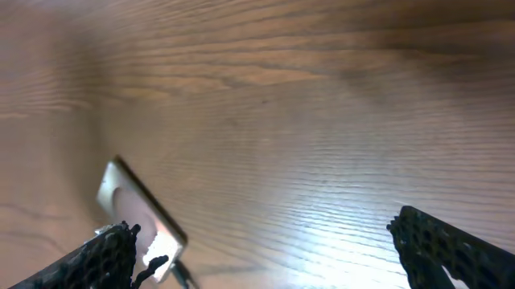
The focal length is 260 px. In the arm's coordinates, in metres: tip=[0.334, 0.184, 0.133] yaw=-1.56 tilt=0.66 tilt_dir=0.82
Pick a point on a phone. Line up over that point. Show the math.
Phone: pixel (133, 204)
Going straight down, the gripper lands at: (339, 187)
Error right in the image ≈ -0.259 m
Error up in the image ≈ -0.043 m
Image right, in the arm's axes = (cos(yaw), sin(yaw)) = (cos(-1.56), sin(-1.56)) = (0.011, -1.000)
Image up, in the arm's axes = (-sin(yaw), cos(yaw)) = (1.000, 0.011)
Move = error right × image right + error up × image up = -0.259 × (0.011, -1.000) + (-0.043) × (1.000, 0.011) = (-0.046, 0.259) m
New position = tip + move = (0.334, 0.184) + (-0.046, 0.259) = (0.288, 0.443) m
Length of the move = √((-0.046)² + 0.259²) = 0.263 m
Lined up to begin with (within 0.02 m)? 0.263 ≥ 0.02, so no
